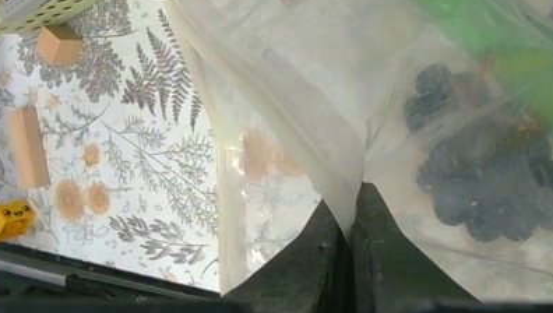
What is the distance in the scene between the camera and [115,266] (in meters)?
0.566

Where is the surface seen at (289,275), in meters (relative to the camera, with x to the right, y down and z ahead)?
(0.002, 0.018, 0.091)

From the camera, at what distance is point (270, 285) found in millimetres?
88

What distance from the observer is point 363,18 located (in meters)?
0.215

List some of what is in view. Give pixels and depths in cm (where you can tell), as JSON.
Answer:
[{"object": "green cucumber", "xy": [513, 46]}, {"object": "dotted zip-top bag", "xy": [387, 32], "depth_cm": 22.0}, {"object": "zipper", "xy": [228, 200]}]

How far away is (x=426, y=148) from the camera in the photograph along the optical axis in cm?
22.0

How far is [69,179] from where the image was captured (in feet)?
1.923

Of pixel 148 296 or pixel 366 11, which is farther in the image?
pixel 148 296

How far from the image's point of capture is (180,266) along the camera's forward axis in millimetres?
518

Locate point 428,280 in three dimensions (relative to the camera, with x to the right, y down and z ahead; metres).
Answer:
(0.022, 0.018, 0.087)

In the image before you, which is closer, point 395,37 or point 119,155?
point 395,37

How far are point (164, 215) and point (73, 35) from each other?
0.177 metres

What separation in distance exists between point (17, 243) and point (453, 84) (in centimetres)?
53.9

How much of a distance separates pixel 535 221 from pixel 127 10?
388mm

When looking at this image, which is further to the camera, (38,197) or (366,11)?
(38,197)

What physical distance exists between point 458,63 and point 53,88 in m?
0.443

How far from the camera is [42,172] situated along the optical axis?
607mm

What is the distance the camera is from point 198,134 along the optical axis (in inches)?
19.19
